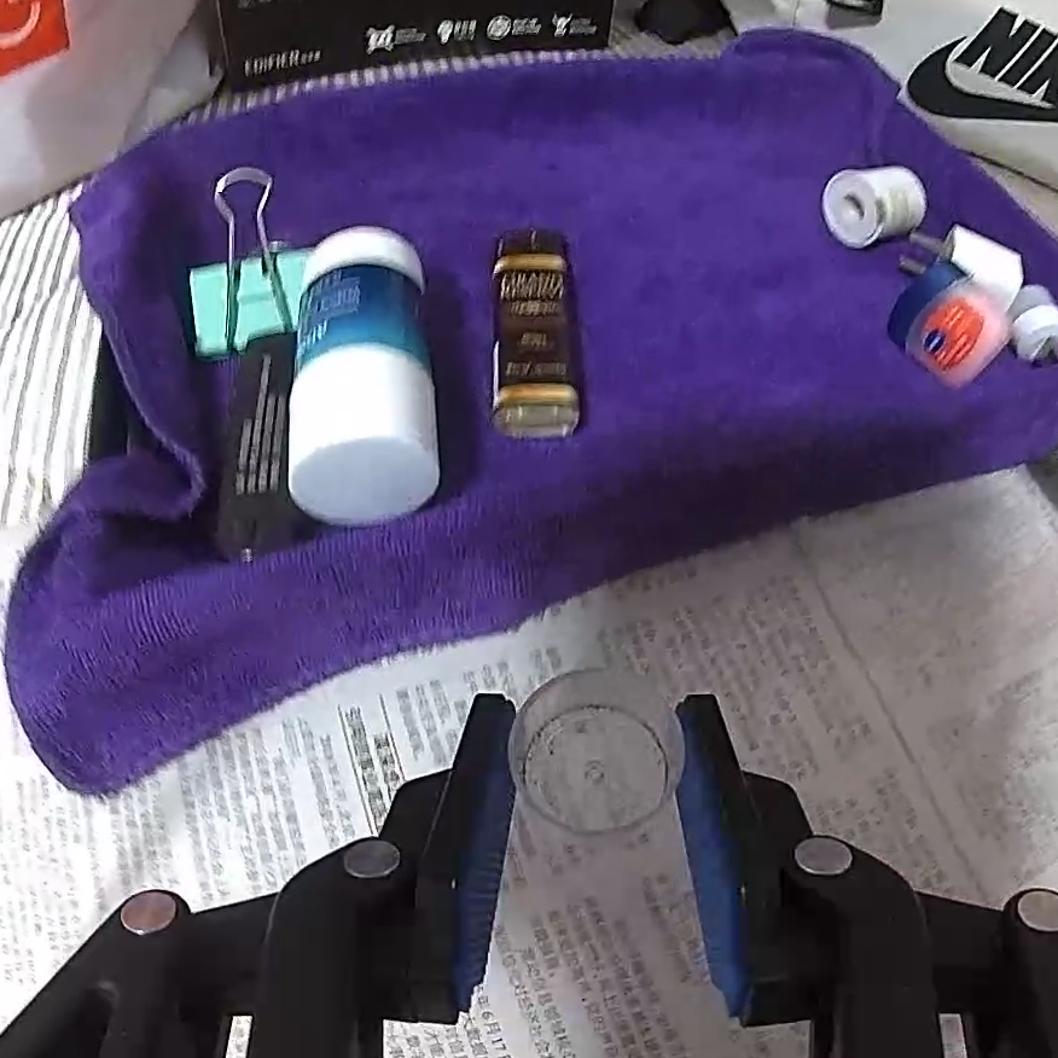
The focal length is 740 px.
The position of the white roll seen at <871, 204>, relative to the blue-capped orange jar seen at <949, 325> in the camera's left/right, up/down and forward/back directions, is 1.0 cm left, 5.7 cm up and 3.4 cm forward.
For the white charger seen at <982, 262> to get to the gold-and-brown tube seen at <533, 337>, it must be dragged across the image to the left.
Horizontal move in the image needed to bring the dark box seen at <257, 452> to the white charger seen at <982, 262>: right.
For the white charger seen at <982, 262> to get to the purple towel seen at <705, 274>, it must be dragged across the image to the left.
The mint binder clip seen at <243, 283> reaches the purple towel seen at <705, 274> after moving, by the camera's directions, 14.4 cm right, 1.3 cm up and 4.5 cm forward.
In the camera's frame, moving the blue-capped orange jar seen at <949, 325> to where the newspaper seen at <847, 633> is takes 4.9 cm left, 9.2 cm down and 3.0 cm back.
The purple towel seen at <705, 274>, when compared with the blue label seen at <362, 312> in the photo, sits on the right.
